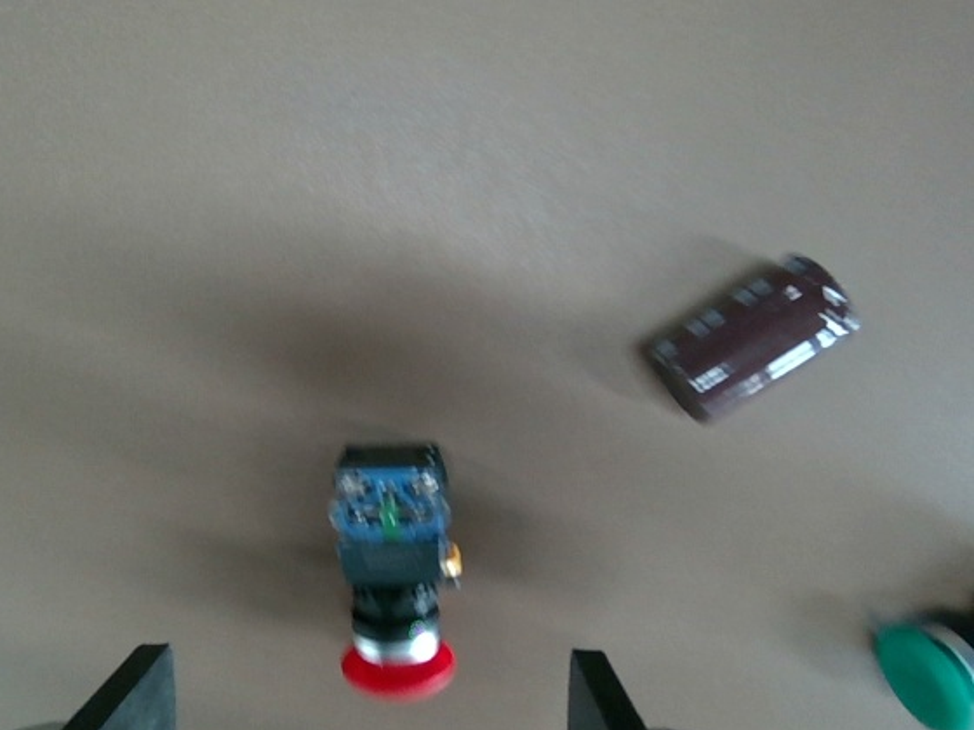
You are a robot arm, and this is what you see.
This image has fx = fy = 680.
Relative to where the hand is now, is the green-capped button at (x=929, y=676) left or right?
Hmm, right.
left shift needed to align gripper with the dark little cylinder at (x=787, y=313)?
no
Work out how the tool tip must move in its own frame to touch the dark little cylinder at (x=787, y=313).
It's 11.8 centimeters right, 8.7 centimeters up and 4.1 centimeters forward in the gripper's frame.
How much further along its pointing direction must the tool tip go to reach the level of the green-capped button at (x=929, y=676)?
6.1 centimeters in the pointing direction.
